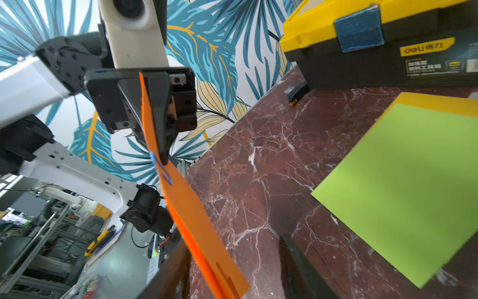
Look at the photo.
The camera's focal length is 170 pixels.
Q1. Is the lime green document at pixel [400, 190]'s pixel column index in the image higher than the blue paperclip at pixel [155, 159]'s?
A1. yes

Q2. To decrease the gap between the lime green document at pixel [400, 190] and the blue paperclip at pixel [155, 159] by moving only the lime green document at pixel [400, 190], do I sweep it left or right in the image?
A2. left

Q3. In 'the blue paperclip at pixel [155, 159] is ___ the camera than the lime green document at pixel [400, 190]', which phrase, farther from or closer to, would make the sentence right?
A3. closer to

